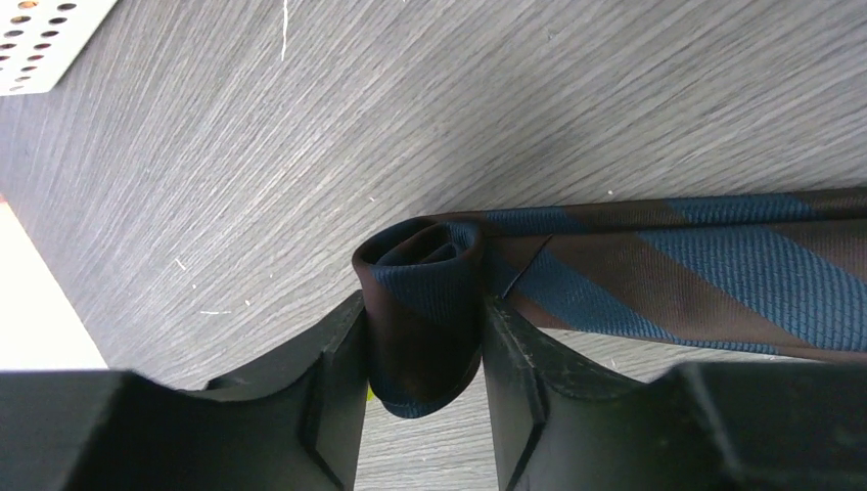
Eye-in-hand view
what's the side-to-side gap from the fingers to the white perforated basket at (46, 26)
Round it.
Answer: 20 cm to the left
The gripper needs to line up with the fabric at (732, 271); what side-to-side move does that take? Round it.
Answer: 9 cm to the right
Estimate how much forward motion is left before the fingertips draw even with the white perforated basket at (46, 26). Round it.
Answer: 15 cm
